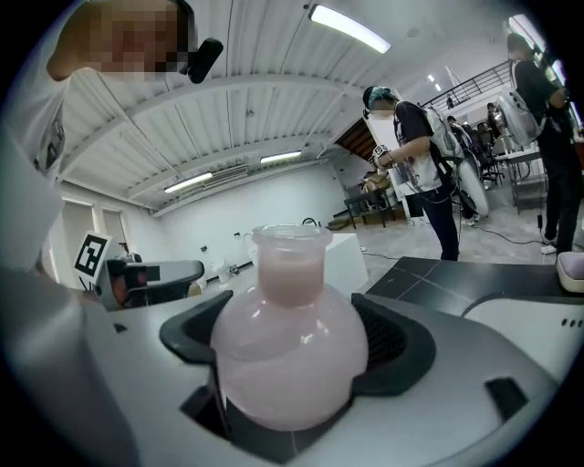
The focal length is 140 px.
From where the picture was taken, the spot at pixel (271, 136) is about 2.79 m away.
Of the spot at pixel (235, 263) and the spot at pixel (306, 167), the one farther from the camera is the spot at pixel (306, 167).
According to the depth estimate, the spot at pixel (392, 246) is 1.75 m from the camera.
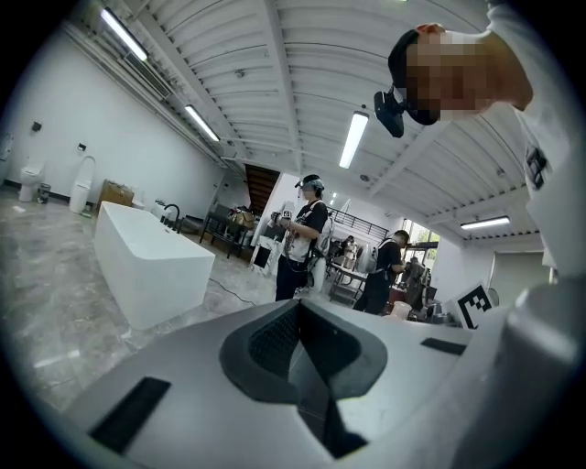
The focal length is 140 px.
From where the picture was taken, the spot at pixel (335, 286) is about 3.03 m away.
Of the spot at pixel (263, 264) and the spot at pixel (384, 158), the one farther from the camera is the spot at pixel (263, 264).
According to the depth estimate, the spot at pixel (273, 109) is 1.85 m from the camera.
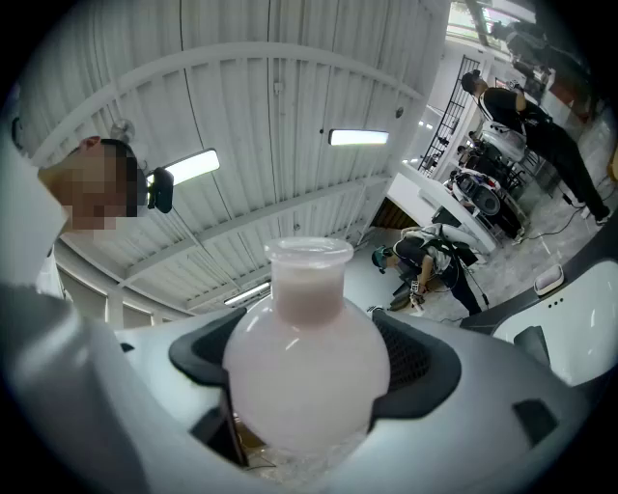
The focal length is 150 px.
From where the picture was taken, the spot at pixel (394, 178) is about 2.97 m away.
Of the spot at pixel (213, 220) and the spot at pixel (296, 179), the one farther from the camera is the spot at pixel (296, 179).
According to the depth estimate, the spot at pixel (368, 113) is 1.68 m from the camera.
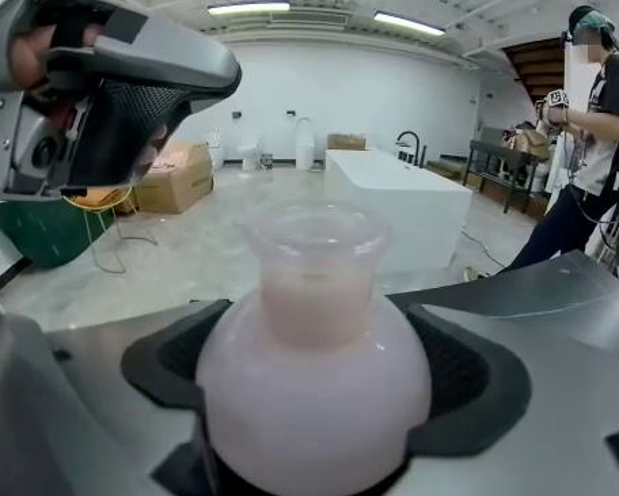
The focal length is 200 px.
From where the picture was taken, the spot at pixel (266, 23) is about 2.14 m away.
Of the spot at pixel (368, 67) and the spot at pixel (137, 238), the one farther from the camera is the spot at pixel (368, 67).
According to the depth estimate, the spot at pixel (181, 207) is 1.98 m from the camera.
